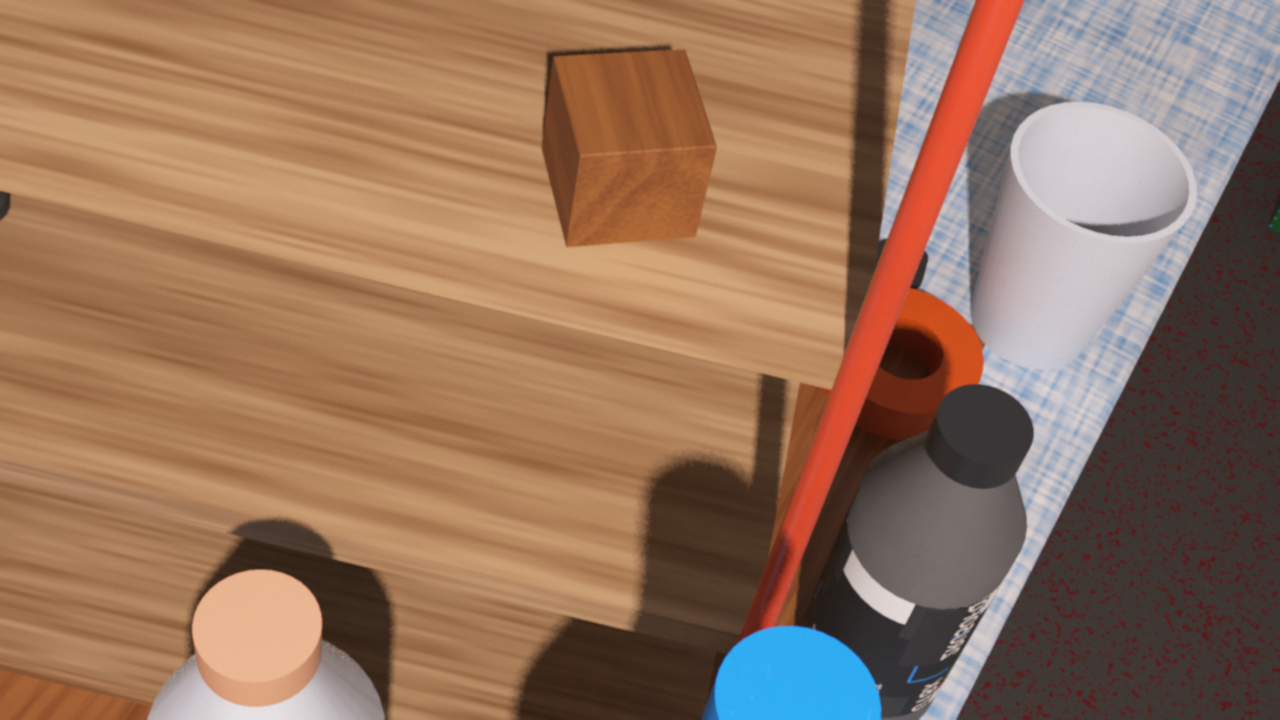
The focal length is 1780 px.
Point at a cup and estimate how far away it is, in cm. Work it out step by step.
Pixel: (1058, 261)
Edges: (977, 331), (1144, 121)
Apparent size = sqrt((1144 - 977)**2 + (331 - 121)**2) = 268 px
True size ~ 11.1 cm
Depth = focal length * true size / apparent size = 1780 * 11.1 / 268 = 73.7 cm
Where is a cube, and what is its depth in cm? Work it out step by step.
Pixel: (627, 147)
Edges: (624, 53), (634, 241)
Apparent size = sqrt((634 - 624)**2 + (241 - 53)**2) = 188 px
True size ~ 4.2 cm
Depth = focal length * true size / apparent size = 1780 * 4.2 / 188 = 39.8 cm
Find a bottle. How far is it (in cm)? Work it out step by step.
Pixel: (927, 546)
Edges: (851, 503), (999, 587)
Apparent size = sqrt((999 - 851)**2 + (587 - 503)**2) = 170 px
True size ~ 5.4 cm
Depth = focal length * true size / apparent size = 1780 * 5.4 / 170 = 56.5 cm
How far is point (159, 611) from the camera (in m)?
0.628
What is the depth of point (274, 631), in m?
0.423
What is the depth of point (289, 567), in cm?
64.5
